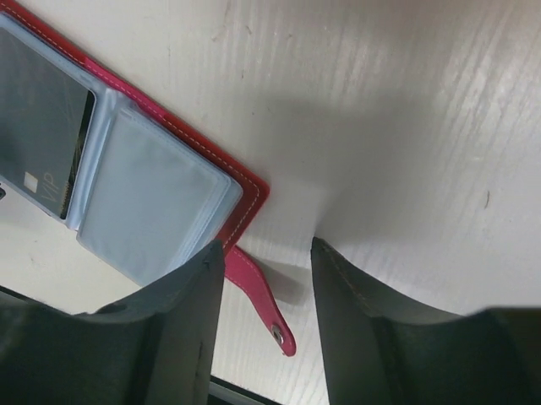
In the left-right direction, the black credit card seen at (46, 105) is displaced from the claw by 4.3 inches to the left.
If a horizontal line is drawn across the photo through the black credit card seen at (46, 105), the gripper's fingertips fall below it.
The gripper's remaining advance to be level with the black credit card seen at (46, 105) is 2.3 inches.
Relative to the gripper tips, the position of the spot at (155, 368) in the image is lower.
